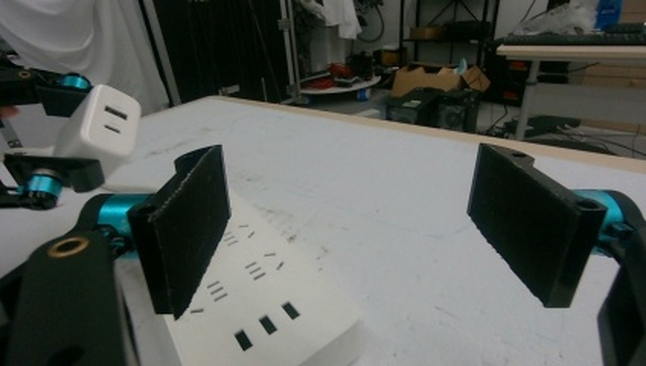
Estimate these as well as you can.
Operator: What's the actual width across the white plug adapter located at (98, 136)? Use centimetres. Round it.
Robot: around 4 centimetres
